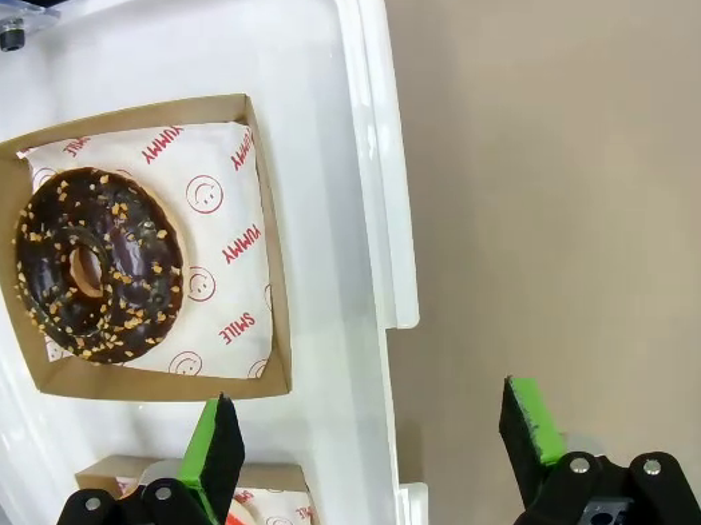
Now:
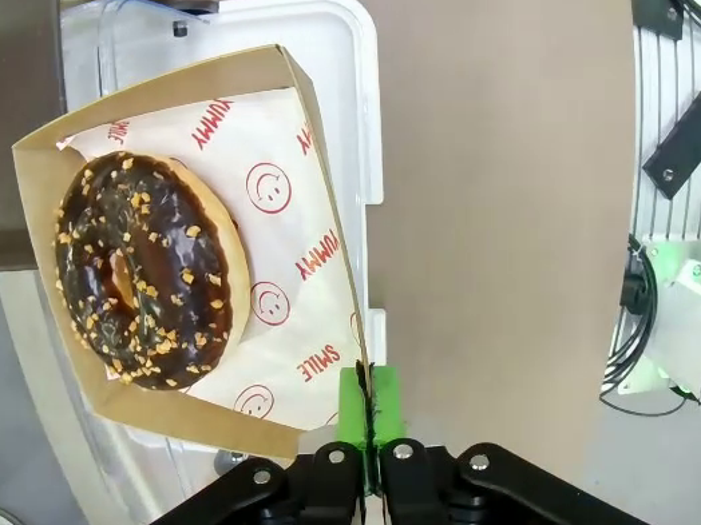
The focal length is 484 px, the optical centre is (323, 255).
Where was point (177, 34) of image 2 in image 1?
[5, 42]
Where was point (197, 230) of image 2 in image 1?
moved
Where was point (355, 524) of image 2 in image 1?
on the gripper
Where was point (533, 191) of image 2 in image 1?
[651, 262]
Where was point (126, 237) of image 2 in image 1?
moved
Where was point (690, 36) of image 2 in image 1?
out of view
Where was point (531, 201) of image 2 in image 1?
[648, 277]
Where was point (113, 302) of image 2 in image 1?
moved
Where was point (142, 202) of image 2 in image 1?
moved
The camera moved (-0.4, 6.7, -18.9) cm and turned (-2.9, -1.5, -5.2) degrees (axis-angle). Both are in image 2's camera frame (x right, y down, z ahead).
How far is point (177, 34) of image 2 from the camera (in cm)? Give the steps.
Match in image 1: (5, 42)
Lens distortion: too large to triangulate
Depth by eye ≈ 35.1 cm
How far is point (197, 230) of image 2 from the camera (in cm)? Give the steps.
Match in image 1: it moved, so can't triangulate
Depth by eye ≈ 14.4 cm
